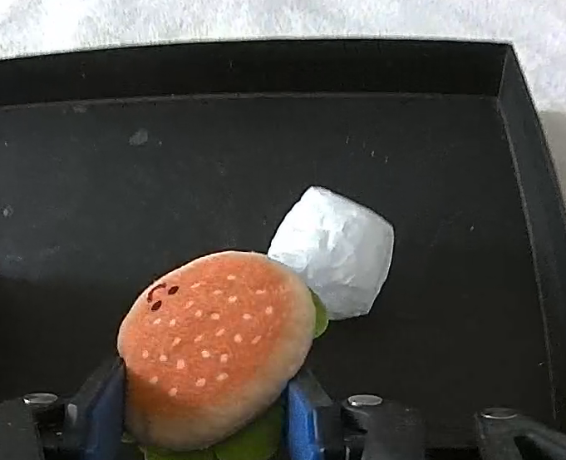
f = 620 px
Along the camera's viewing axis, the black tray near (554,207) is 222 millimetres out.
In terms of distance to the camera, between the surface at (365,178) and the burger plush near (218,340) the larger belongs to the surface at (365,178).
When the surface at (548,6) and the surface at (126,254) are compared by distance to the camera, the closer is the surface at (126,254).
The surface at (108,243) lies at roughly 259 millimetres from the camera.
The range offset of the surface at (238,74) beyond the surface at (423,193) is 46 millimetres.
Measured from the camera, the surface at (234,339) is 120 millimetres away.
